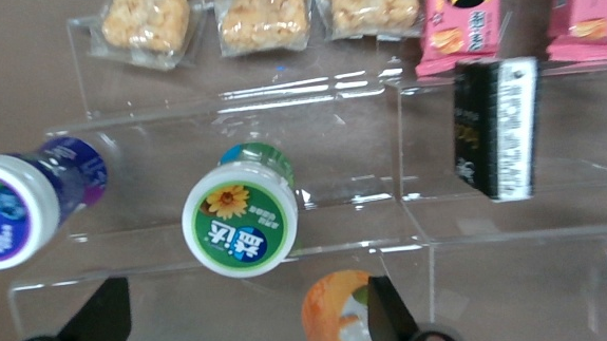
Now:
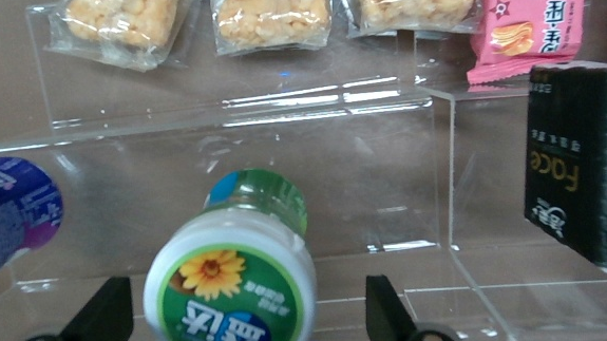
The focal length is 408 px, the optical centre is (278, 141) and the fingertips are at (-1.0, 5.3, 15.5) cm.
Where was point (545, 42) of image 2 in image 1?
[471, 43]
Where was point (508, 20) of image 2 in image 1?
[443, 27]
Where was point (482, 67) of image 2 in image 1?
[427, 62]
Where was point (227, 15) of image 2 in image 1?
[229, 25]
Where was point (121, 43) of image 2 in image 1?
[147, 49]
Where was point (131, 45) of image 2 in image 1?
[154, 50]
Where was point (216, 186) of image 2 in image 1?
[225, 155]
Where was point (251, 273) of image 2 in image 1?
[253, 200]
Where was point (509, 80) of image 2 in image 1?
[446, 72]
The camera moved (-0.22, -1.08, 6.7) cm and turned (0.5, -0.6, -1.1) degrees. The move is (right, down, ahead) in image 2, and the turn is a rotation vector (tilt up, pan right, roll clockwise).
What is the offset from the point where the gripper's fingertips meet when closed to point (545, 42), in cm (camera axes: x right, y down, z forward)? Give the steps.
Match in image 1: (471, 43)
Lens distortion: small
With the camera's turn undone = (471, 43) rotated by (-0.5, 0.6, 1.1) degrees = (478, 50)
Shift in x = 478 - 545 = -67 px
Pixels from centre = 478 - 278 = 200 px
Depth = (focal length * move right - pixels from centre * move ahead) / shift = (408 * (-0.22) - 200 * 6.7) / (-67) = (-89.76 - 1340) / (-67) = -1429.76 / (-67) = 21.3 cm
Right of the camera: about 14.1 cm
Down from the camera: about -5.2 cm
From the fingertips = (right, down, depth) - fingertips = (14.1, -5.2, 21.3) - (-1.0, 5.3, 15.5) = (15.1, -10.5, 5.8) cm
Would closing now pinch that exact spot? no
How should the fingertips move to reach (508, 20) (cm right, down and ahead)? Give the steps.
Match in image 1: (443, 27)
Lens distortion: small
With the camera's turn undone = (443, 27) rotated by (-0.5, 0.6, 1.1) degrees = (450, 34)
Shift in x = 450 - 508 = -58 px
Pixels from centre = 450 - 278 = 172 px
Depth = (focal length * move right - pixels from centre * move ahead) / shift = (408 * (-0.22) - 172 * 6.7) / (-58) = (-89.76 - 1152.4) / (-58) = -1242.16 / (-58) = 21.4 cm
Right of the camera = (x - centre x) * depth / focal length = (508 - 278) * 21.4 / 408 = 12.1 cm
Down from the camera = (y - centre y) * depth / focal length = (20 - 141) * 21.4 / 408 = -6.3 cm
From the fingertips = (right, down, depth) - fingertips = (12.1, -6.3, 21.4) - (-1.0, 5.3, 15.5) = (13.1, -11.6, 5.9) cm
Would closing now pinch that exact spot? no
